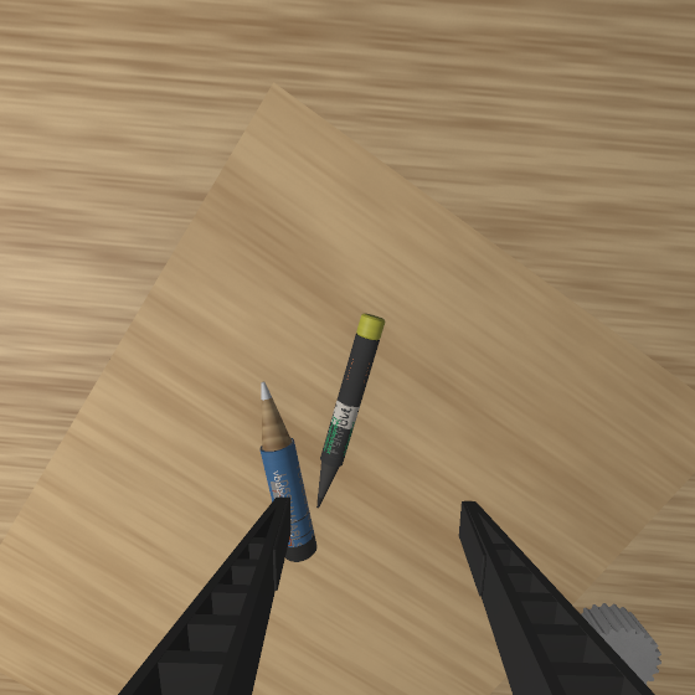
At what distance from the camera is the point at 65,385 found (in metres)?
0.23

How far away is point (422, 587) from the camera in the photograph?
24.8cm

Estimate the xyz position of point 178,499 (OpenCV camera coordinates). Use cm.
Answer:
(-9.6, 8.6, 24.1)

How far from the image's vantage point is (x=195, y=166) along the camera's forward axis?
0.683 ft

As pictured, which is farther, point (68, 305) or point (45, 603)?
point (45, 603)

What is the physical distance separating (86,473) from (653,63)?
1.164 feet

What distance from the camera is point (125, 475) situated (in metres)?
0.24

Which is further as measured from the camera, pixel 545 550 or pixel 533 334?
pixel 545 550

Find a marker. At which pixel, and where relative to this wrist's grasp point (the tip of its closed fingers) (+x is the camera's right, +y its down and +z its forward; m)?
(349, 400), offset (-0.008, -0.030, 0.073)

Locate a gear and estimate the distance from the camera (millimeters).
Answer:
(626, 638), 232 millimeters

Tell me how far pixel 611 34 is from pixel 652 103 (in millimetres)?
37

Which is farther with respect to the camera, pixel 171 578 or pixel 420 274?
pixel 171 578

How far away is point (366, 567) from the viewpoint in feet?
0.81

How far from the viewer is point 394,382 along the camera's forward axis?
22.5 centimetres

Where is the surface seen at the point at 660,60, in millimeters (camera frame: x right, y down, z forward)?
(144, -132, 195)

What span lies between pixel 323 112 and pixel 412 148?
4.6cm

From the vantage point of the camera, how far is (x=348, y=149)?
8.04 inches

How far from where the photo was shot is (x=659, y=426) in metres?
0.23

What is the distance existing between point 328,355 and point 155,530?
14.4cm
